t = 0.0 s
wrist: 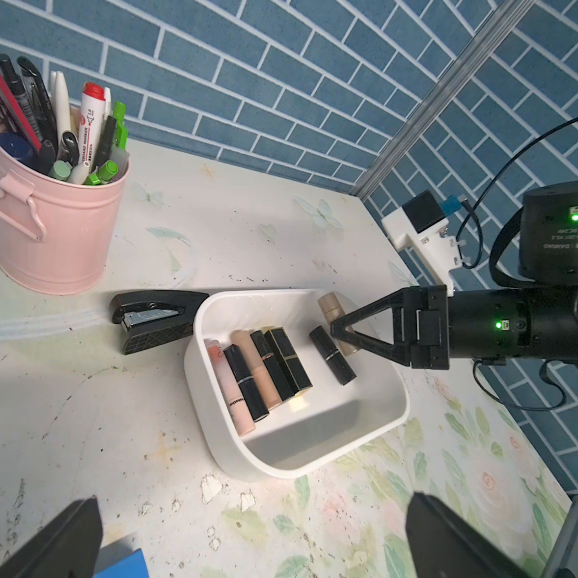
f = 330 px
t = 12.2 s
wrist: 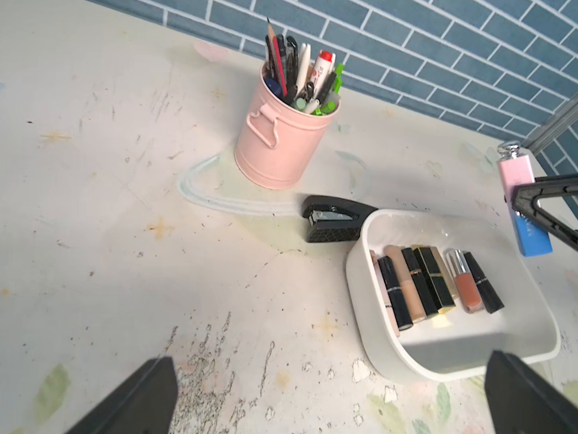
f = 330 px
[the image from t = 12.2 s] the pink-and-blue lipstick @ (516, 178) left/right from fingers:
right by 0.13 metres
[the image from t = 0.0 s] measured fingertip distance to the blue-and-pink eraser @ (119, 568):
0.17 metres
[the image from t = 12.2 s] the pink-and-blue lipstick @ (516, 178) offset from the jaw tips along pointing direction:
0.15 metres
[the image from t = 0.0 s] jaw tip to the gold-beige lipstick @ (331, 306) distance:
0.28 metres
